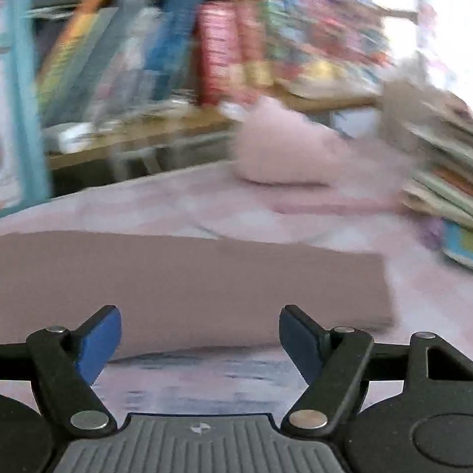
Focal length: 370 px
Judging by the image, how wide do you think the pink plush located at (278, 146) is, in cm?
7.0 cm
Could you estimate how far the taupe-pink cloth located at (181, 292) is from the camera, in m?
0.238 m
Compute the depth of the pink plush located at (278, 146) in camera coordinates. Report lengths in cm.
32.3 cm
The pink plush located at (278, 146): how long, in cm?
10.5 cm
